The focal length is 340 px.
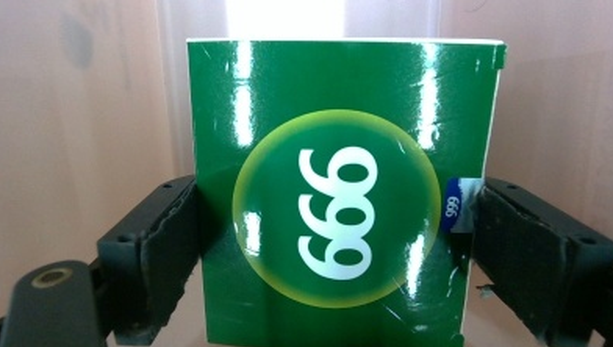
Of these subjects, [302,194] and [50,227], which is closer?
[302,194]

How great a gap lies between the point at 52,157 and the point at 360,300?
0.192 meters

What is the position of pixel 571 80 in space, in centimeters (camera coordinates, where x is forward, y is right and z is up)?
(17.9, 14.0, 4.9)

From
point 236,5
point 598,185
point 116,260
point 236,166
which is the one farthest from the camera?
point 598,185

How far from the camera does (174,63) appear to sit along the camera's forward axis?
0.580ft

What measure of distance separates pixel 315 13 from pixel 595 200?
0.620 feet

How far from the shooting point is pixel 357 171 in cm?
8.3

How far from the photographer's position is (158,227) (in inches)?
2.77

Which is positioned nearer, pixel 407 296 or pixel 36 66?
pixel 407 296

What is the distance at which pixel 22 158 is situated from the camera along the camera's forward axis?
0.191m

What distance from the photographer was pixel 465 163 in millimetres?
84

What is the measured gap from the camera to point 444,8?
0.560 ft

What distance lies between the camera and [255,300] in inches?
3.67

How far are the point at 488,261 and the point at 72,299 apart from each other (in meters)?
0.088

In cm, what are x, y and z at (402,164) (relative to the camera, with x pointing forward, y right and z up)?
(8.3, 2.3, 0.2)

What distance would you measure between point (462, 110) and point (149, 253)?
7.5 cm

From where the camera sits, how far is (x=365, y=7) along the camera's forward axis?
0.170m

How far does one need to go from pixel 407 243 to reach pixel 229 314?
0.053m

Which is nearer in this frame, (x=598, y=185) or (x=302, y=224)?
(x=302, y=224)

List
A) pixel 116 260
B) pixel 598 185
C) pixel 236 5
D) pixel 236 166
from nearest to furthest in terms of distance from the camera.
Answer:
pixel 116 260, pixel 236 166, pixel 236 5, pixel 598 185

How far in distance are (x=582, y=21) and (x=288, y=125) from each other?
0.600 feet

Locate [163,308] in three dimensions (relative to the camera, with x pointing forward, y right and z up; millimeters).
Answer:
(72, -31, -29)

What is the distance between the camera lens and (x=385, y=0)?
169 mm
